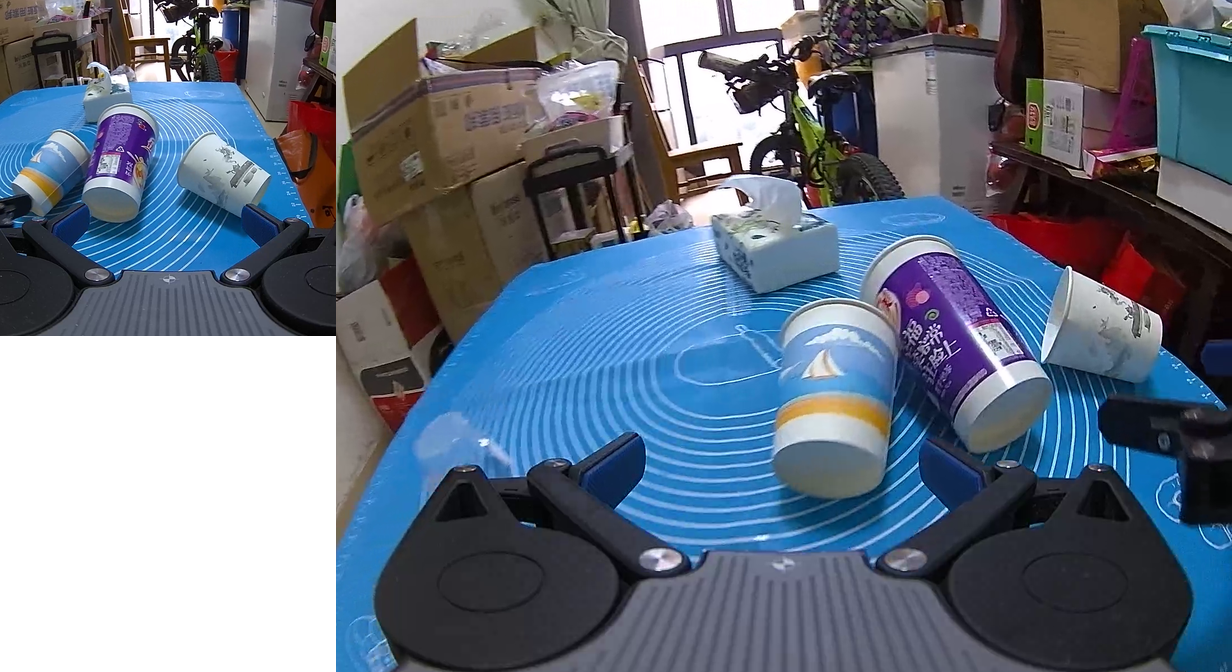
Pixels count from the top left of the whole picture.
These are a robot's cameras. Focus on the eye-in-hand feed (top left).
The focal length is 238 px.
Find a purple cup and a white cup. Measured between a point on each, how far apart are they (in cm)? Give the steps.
Purple cup: at (122, 162), depth: about 21.8 cm
White cup: at (220, 172), depth: about 21.3 cm
Offset across the image: about 9.1 cm
Depth offset = 21.8 - 21.3 = 0.5 cm
Distance = sqrt(offset across the image^2 + depth offset^2) = sqrt(9.1^2 + 0.5^2) = 9.1 cm
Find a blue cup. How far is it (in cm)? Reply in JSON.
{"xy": [56, 168], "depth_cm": 22.7}
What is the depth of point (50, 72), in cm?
96.3
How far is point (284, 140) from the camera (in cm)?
67.2
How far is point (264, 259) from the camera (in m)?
0.06
